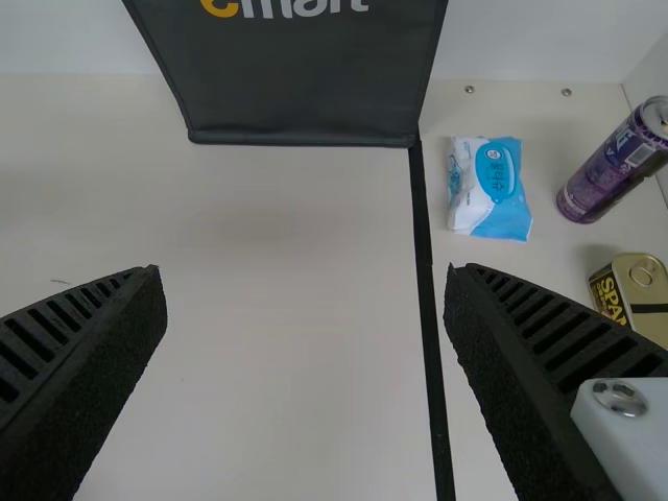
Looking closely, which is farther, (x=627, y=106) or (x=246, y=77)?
(x=627, y=106)

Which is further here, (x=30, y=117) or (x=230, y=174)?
(x=30, y=117)

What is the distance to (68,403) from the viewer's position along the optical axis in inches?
2.76

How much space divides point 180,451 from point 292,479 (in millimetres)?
110

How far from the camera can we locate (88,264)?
0.462 meters

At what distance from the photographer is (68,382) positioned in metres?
0.070

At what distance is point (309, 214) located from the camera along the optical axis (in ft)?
1.621

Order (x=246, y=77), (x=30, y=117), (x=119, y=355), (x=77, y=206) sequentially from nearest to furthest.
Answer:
(x=119, y=355) → (x=246, y=77) → (x=77, y=206) → (x=30, y=117)

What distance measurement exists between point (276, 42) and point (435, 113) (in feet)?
0.857

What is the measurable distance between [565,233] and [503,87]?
0.240 metres

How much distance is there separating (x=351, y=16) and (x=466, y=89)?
0.912 feet

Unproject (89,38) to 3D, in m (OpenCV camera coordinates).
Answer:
(-0.324, -0.280, 0.534)

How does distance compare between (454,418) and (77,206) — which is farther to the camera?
(77,206)

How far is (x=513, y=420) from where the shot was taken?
7.5 cm

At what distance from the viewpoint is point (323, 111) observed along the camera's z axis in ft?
1.593

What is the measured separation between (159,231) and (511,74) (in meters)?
0.531

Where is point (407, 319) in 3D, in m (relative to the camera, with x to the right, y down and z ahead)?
(0.079, 0.075, 0.443)

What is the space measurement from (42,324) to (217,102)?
1.445 feet

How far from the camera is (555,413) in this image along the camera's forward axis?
65 mm

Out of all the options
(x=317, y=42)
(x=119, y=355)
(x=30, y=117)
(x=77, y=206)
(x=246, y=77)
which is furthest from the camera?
(x=30, y=117)

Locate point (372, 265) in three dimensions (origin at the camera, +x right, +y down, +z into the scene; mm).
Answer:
(42, 18, 469)

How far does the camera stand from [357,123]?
0.508 m

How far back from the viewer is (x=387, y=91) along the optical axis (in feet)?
1.508
